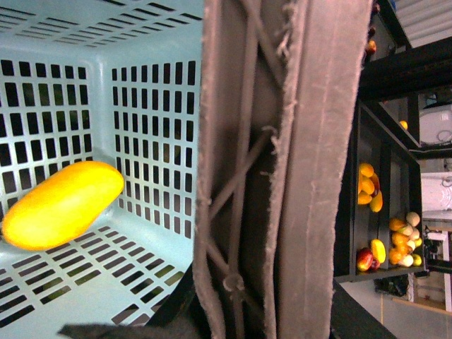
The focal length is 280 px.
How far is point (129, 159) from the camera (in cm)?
32.1
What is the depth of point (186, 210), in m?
0.292
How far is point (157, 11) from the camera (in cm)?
18.4
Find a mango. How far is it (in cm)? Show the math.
Pixel: (62, 205)
Edge pixels: (44, 181), (83, 233)
Span in pixels = √((83 − 44)² + (233 − 181)²) = 65 px
Physical span ≈ 6.3 cm
Distance from the camera = focal length × physical span ÷ span in pixels = 280 × 6.3 ÷ 65 = 27.1 cm
